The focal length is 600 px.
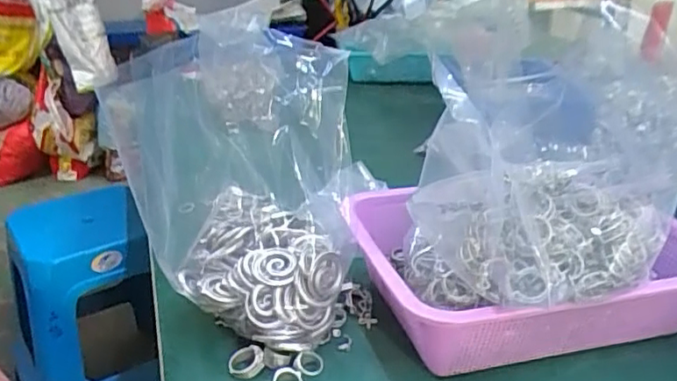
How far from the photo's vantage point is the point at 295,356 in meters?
0.48

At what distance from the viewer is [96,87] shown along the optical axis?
2.33 metres

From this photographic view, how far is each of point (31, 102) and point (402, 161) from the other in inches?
79.67

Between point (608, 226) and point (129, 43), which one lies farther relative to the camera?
point (129, 43)

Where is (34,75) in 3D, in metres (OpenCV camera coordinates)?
(-1.200, -0.452, 2.375)

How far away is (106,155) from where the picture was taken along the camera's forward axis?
8.150 ft

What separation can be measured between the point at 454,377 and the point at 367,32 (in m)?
0.86

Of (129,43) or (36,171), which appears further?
(36,171)

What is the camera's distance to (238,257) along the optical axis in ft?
1.73

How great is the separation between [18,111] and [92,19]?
0.54m

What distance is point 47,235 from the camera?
119.6cm

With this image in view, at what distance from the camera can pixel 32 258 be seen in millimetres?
1154

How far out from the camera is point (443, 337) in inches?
17.18

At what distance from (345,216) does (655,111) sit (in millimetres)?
697

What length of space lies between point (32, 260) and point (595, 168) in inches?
40.70

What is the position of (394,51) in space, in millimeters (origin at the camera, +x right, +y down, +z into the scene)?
(123, -307, 1326)

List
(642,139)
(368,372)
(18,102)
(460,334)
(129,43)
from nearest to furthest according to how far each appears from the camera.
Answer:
(460,334)
(368,372)
(642,139)
(129,43)
(18,102)

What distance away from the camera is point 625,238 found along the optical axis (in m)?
0.45

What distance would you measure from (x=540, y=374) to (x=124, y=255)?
90.3cm

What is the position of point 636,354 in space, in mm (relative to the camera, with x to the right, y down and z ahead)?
(256, 140, 516)

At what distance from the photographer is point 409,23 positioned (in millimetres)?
1367

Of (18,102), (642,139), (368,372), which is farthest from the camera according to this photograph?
(18,102)

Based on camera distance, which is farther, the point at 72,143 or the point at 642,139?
the point at 72,143
